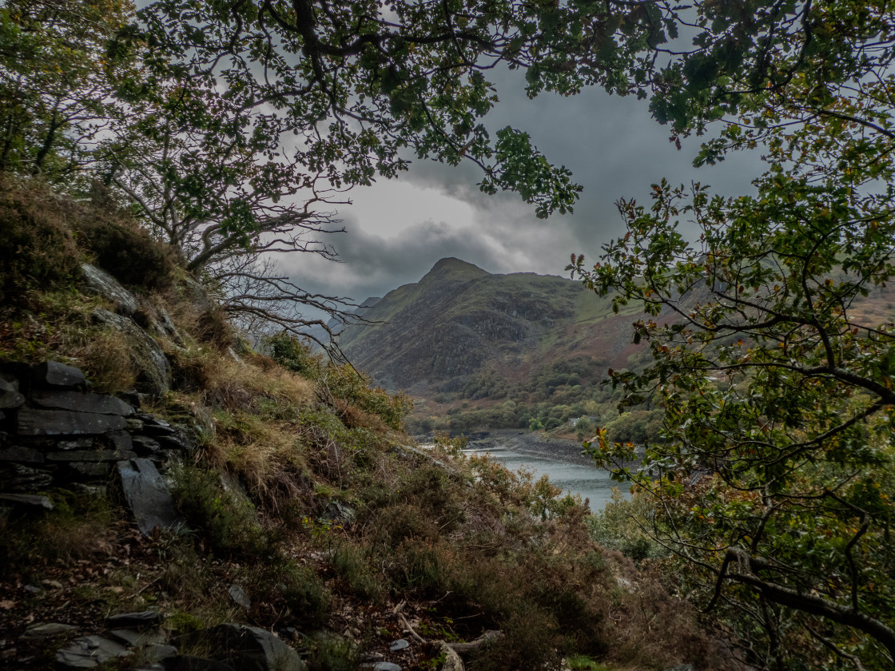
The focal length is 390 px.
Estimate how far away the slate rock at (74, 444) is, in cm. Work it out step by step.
Edge pixels: (54, 445), (92, 442)
Real size: about 36.7 cm
Size in the image = sqrt((92 - 54)^2 + (445 - 442)^2) = 38 px
Depth = focal length * real size / size in the image = 390 * 36.7 / 38 = 376.7 cm
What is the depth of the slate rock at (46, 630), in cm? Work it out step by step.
Edge pixels: (21, 638), (76, 625)
Real size: about 34.1 cm
Size in the image = sqrt((76 - 21)^2 + (638 - 625)^2) = 57 px
Depth = focal length * real size / size in the image = 390 * 34.1 / 57 = 233.3 cm
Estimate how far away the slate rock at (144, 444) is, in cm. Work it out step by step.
Edge pixels: (132, 446), (160, 446)
Real size: about 30.2 cm
Size in the image = 160 - 132 = 28 px
Depth = focal length * real size / size in the image = 390 * 30.2 / 28 = 420.6 cm
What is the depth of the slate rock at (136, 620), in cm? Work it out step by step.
Edge pixels: (105, 623), (159, 616)
Real size: about 36.8 cm
Size in the image = sqrt((159 - 105)^2 + (623 - 616)^2) = 54 px
Depth = focal length * real size / size in the image = 390 * 36.8 / 54 = 265.8 cm
